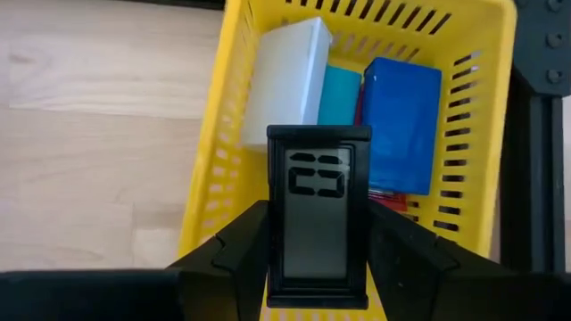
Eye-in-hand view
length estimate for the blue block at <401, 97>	6.2 cm
